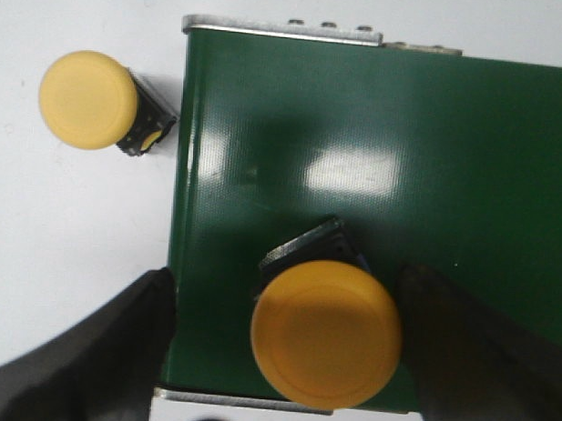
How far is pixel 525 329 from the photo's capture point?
0.083 meters

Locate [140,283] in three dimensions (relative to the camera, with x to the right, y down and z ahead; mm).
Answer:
(-35, 18, 111)

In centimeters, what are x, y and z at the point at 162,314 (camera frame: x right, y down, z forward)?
(-3.0, 2.6, 11.6)

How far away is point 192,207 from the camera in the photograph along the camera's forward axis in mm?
188

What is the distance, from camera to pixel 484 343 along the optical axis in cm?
8.2

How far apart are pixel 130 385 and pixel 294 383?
0.048 metres

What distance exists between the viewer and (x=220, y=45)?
0.581ft

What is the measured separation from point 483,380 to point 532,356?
0.012 meters

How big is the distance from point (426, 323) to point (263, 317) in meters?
0.042

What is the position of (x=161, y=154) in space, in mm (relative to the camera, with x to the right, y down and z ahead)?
(-67, -32, 252)

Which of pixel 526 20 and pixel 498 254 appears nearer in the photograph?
pixel 498 254

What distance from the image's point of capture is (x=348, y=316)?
4.65 inches

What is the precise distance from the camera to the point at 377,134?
0.596ft

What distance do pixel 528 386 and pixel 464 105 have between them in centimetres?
13.5

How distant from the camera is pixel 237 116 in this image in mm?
182

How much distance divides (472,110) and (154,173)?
6.59 inches

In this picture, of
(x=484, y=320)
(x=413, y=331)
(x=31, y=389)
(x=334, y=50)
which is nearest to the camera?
(x=31, y=389)

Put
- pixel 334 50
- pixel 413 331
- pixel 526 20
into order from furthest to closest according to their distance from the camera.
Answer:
pixel 526 20, pixel 334 50, pixel 413 331

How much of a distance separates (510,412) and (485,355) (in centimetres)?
1.0

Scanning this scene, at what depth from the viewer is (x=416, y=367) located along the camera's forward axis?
113mm

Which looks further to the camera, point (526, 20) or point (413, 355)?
point (526, 20)

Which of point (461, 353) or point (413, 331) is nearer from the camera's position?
point (461, 353)

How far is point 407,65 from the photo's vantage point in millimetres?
178
